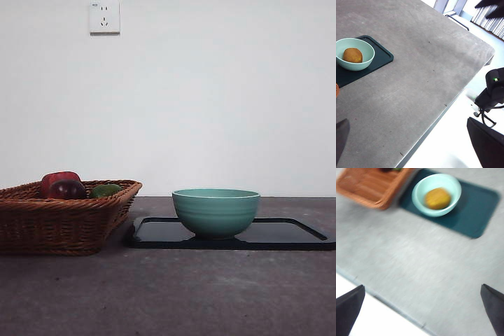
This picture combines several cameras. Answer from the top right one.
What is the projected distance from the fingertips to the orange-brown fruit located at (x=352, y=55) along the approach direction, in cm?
36.9 cm

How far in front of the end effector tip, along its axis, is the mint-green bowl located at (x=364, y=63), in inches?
13.9 in

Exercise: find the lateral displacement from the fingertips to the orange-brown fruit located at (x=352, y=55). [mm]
168 mm left

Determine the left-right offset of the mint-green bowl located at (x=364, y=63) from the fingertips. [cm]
13.1 cm left

